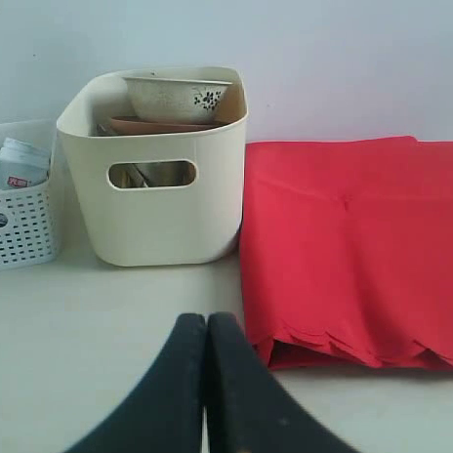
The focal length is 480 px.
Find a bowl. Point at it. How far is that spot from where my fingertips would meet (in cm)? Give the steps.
Where the fingertips would meet: pixel (208, 349), depth ≈ 12.0 cm
Bowl: pixel (160, 101), depth ≈ 51.6 cm
Ahead = object depth − fingertip depth = 51.6 − 12.0 = 39.6 cm
Right of the fingertips ≈ -4.7 cm
Down from the fingertips ≈ -15.5 cm
Straight-line distance = √(ahead² + right² + down²) = √(39.6² + (-4.7)² + (-15.5)²) = 42.8 cm
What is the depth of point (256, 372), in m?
0.087
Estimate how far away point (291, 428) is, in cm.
7.0
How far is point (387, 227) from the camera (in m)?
0.494
